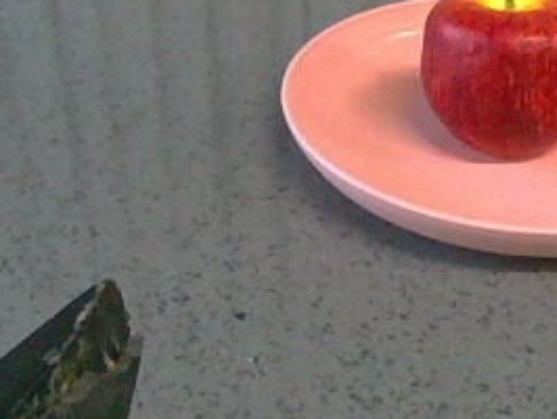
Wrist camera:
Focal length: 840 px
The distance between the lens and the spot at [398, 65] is forty centimetres.
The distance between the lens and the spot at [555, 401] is twenty-four centimetres.
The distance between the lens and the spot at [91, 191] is thirty-four centimetres.
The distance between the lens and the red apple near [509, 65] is twenty-nine centimetres.
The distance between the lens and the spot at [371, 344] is twenty-six centimetres.
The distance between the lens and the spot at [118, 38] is forty-six centimetres.
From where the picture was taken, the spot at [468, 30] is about thirty centimetres away.
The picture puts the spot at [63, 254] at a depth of thirty-one centimetres.
